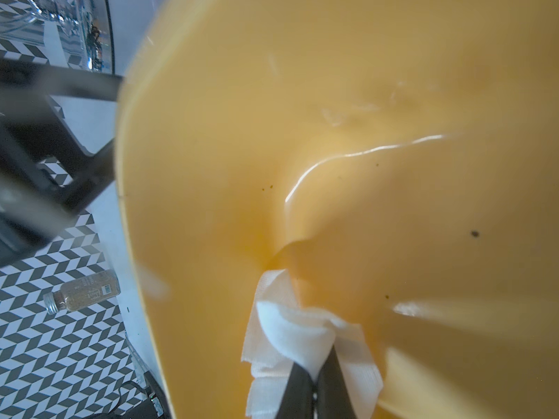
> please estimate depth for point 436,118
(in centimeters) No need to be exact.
6
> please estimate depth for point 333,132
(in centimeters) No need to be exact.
8
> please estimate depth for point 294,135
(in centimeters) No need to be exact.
9
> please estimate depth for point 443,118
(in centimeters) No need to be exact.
6
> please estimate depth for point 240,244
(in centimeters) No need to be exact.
12
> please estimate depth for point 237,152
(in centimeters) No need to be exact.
9
